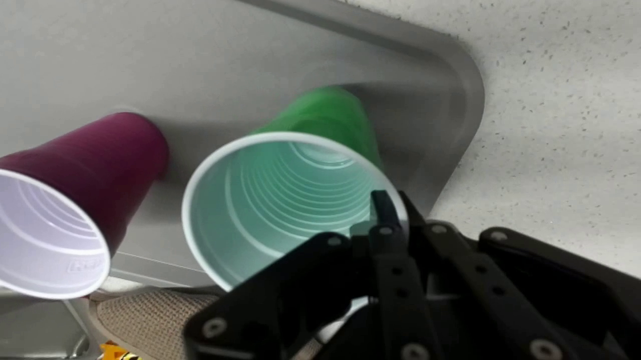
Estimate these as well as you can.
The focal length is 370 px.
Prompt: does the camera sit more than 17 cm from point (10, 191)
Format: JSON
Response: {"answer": true}

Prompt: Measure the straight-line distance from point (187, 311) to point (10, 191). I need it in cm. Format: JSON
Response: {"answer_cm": 17.5}

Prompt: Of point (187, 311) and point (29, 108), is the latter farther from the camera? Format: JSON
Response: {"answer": false}

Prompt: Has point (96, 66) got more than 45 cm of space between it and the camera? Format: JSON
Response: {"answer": false}

